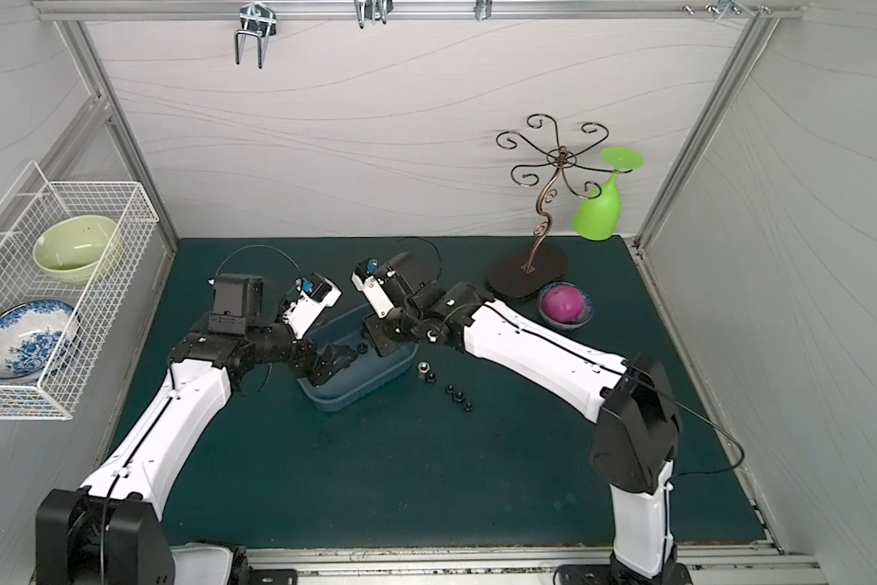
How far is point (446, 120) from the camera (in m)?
0.998
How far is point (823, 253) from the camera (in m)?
0.774
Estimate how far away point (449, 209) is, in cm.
122.5
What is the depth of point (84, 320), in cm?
63.2
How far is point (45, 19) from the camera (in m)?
0.794
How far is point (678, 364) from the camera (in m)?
1.034
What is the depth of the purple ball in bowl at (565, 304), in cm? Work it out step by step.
Actual size: about 11.8 cm
Endpoints: (545, 284), (585, 325)
Apparent size = sqrt((585 - 545)^2 + (325 - 284)^2) = 57 px
Focal length: about 490 px
Depth = focal length * actual size / apparent size = 490 * 11.8 / 57 = 101.4 cm
